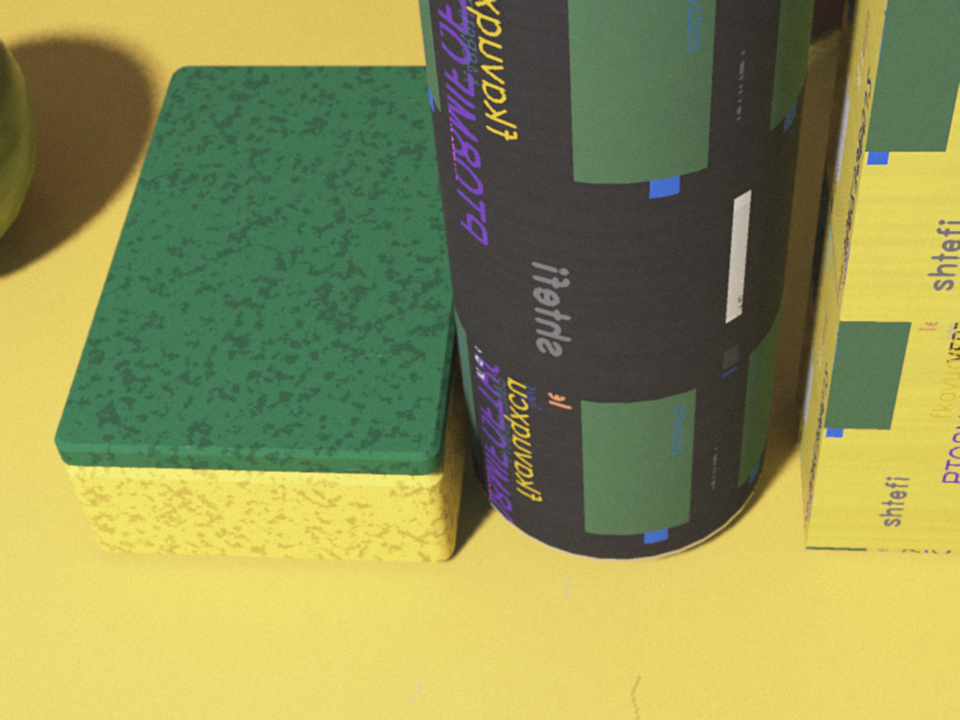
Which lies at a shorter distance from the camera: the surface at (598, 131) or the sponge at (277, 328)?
The surface at (598, 131)
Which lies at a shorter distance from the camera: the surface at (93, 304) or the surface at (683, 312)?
The surface at (683, 312)
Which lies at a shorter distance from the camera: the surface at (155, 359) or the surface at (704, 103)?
The surface at (704, 103)
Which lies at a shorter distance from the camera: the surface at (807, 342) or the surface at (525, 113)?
The surface at (525, 113)
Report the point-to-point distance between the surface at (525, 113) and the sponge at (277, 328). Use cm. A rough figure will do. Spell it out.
Nine centimetres
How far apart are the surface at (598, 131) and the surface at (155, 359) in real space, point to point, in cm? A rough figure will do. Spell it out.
Ten centimetres
